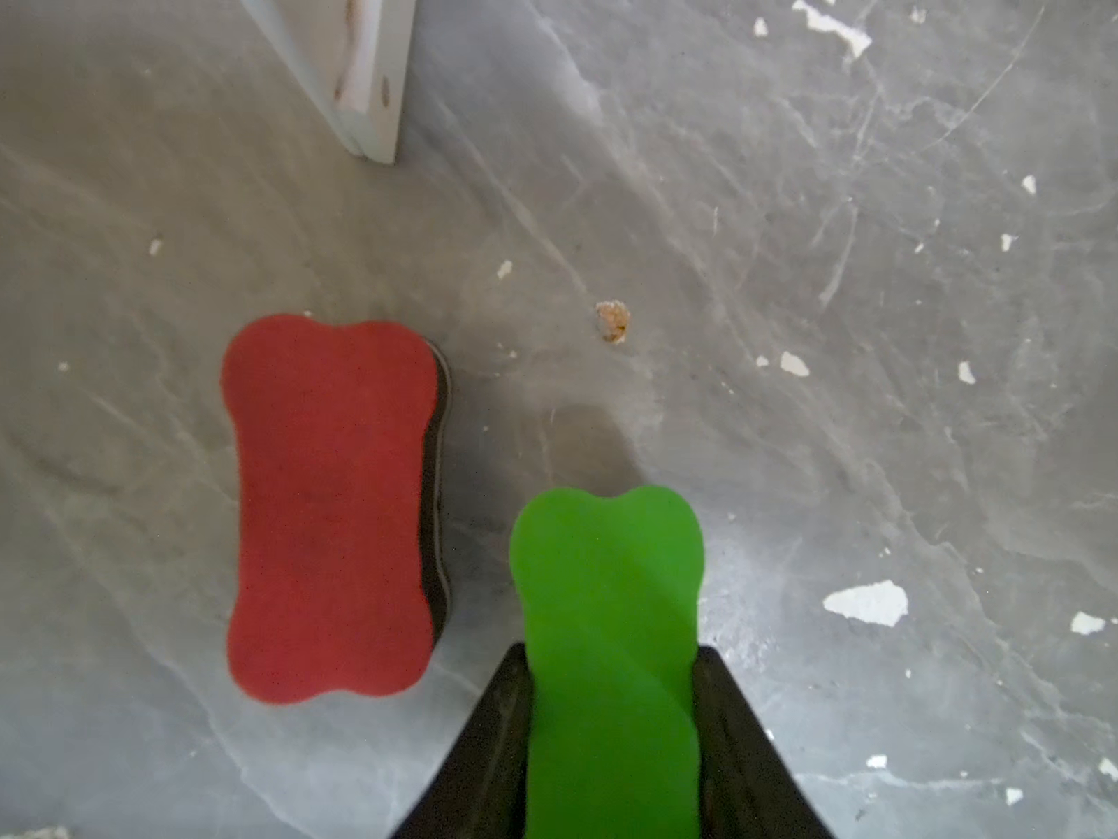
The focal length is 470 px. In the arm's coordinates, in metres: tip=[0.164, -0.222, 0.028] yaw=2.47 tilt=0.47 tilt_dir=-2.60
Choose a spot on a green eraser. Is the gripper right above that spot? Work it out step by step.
Green eraser: at (608, 581)
Where the gripper would land: (604, 671)
Gap right in the image ≈ -0.001 m
Gap up in the image ≈ 0.021 m
Image right, in the arm's axes = (cos(yaw), sin(yaw)) = (cos(2.47), sin(2.47)) = (-0.783, 0.622)
Image up, in the arm's axes = (-sin(yaw), cos(yaw)) = (-0.622, -0.783)
Move = gap right * image right + gap up * image up = -0.001 * (-0.783, 0.622) + 0.021 * (-0.622, -0.783) = (-0.012, -0.017) m
Target = tip + move = (0.164, -0.222) + (-0.012, -0.017) = (0.152, -0.239) m
Distance to move = sqrt((-0.012)^2 + (-0.017)^2) = 0.021 m
Lined up (within 0.02 m)? 0.021 >= 0.02, so no
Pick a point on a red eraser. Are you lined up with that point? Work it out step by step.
Red eraser: at (332, 509)
Where the gripper would land: (604, 671)
Gap right in the image ≈ -0.054 m
Gap up in the image ≈ 0.031 m
Image right, in the arm's axes = (cos(yaw), sin(yaw)) = (cos(2.47), sin(2.47)) = (-0.783, 0.622)
Image up, in the arm's axes = (-sin(yaw), cos(yaw)) = (-0.622, -0.783)
Move = gap right * image right + gap up * image up = -0.054 * (-0.783, 0.622) + 0.031 * (-0.622, -0.783) = (0.023, -0.058) m
Target = tip + move = (0.164, -0.222) + (0.023, -0.058) = (0.187, -0.280) m
Distance to move = sqrt(0.023^2 + (-0.058)^2) = 0.062 m
Lined up (within 0.02 m)? 0.062 >= 0.02, so no
